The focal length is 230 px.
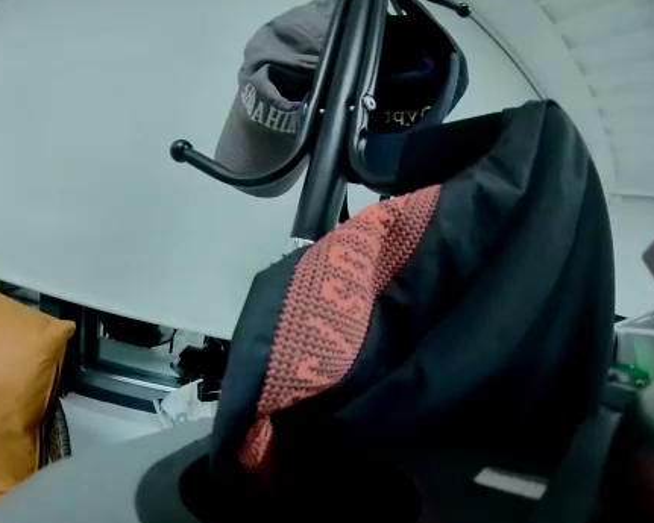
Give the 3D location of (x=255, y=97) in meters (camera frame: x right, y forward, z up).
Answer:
(-0.058, 0.190, 0.156)

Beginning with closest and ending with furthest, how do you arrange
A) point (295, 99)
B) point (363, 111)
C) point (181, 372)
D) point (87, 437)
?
point (363, 111), point (295, 99), point (87, 437), point (181, 372)

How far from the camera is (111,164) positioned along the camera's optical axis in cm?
36.7

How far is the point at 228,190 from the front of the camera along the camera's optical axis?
487 millimetres

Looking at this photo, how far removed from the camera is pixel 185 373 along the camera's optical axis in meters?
0.693

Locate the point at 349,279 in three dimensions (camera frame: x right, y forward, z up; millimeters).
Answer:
(8, 83, -6)

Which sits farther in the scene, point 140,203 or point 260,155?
point 140,203

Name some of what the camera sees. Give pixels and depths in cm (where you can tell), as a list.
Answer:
- grey cap (272, 97): 18.8 cm
- coat rack (333, 97): 16.9 cm
- dark garment (498, 311)

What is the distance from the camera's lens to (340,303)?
0.079 metres

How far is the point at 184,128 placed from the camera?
436 mm

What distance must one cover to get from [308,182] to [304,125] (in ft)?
0.169

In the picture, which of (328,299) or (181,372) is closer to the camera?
(328,299)

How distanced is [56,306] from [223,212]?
549mm

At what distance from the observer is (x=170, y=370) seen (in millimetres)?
689

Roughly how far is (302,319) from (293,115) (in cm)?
20.6

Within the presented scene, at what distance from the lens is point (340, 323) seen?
77mm

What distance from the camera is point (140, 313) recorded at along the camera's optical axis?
40.4cm

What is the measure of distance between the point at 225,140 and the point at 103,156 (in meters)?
0.397
